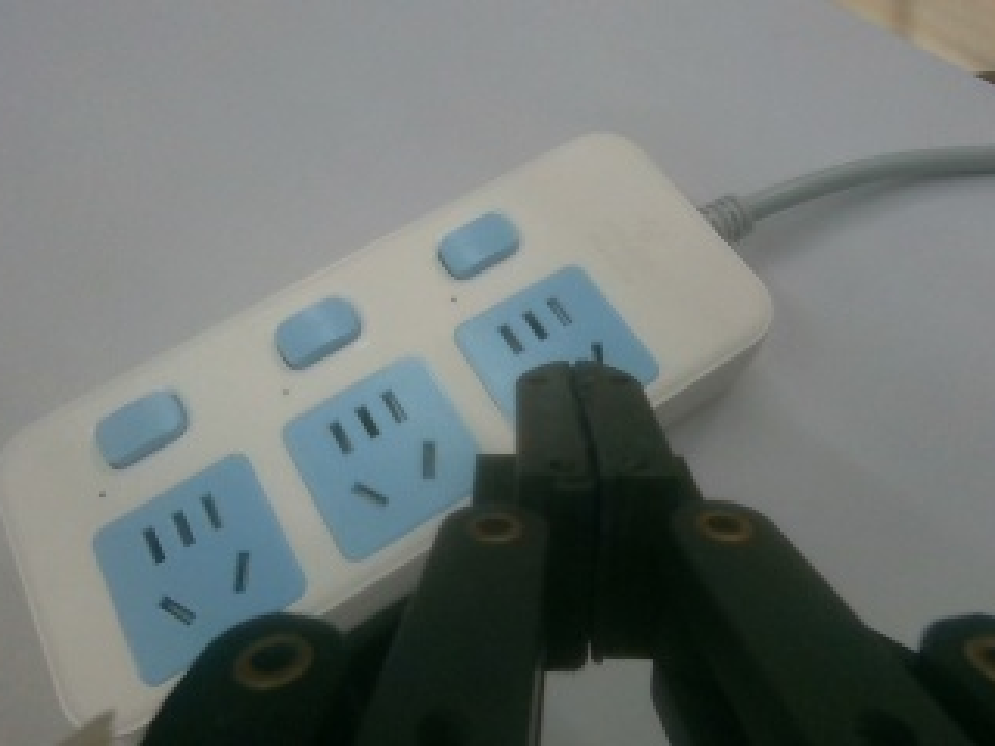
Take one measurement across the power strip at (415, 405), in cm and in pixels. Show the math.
Actual size ≈ 16.7 cm
Endpoints: (32, 608), (725, 242)
Apparent size = √((725 - 32)² + (608 - 242)²) = 784 px
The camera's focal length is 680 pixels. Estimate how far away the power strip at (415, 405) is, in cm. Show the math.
Distance = focal length · actual size / apparent size = 680 · 16.7 / 784 = 14.5 cm
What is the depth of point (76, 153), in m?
0.215
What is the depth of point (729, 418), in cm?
17.4
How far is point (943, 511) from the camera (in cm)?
16.3
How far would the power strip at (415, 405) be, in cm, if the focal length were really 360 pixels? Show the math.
Distance = focal length · actual size / apparent size = 360 · 16.7 / 784 = 7.7 cm
